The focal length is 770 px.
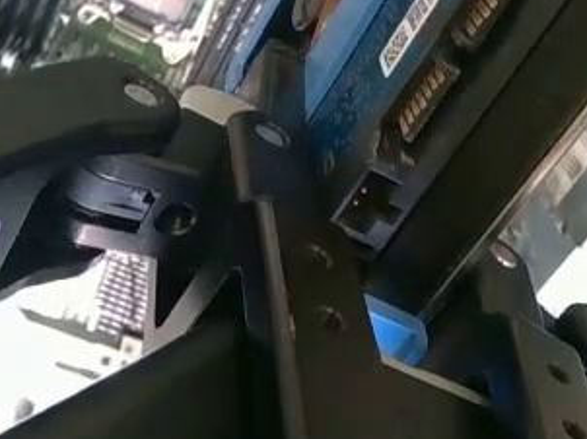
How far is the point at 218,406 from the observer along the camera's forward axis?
79mm

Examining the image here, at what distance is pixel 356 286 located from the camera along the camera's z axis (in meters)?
0.093

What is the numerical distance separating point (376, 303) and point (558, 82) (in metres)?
0.044

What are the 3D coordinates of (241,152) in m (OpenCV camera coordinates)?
(-0.007, -0.010, 0.108)

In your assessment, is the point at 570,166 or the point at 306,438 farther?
the point at 570,166

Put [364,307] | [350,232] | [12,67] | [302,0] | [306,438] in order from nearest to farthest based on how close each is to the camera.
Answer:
[306,438], [364,307], [350,232], [302,0], [12,67]

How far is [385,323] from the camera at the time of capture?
0.119m

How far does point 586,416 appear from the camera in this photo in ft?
0.300

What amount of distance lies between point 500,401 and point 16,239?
64 millimetres

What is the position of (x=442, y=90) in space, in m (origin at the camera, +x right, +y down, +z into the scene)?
(0.021, -0.018, 0.106)

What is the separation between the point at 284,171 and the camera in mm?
108

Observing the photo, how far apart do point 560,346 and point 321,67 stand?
2.60 inches

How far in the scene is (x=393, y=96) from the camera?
0.109 m

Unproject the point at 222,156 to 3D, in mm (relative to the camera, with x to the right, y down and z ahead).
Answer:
(-10, -9, 112)

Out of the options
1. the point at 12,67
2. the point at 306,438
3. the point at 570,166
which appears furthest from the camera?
the point at 12,67

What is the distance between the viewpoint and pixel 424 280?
11.9 centimetres

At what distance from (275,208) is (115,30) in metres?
0.412

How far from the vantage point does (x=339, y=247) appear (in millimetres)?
98

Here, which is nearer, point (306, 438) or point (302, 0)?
point (306, 438)

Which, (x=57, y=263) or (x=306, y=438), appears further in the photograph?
(x=57, y=263)

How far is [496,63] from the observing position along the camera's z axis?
0.328 ft

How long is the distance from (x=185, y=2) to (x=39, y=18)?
0.092 metres
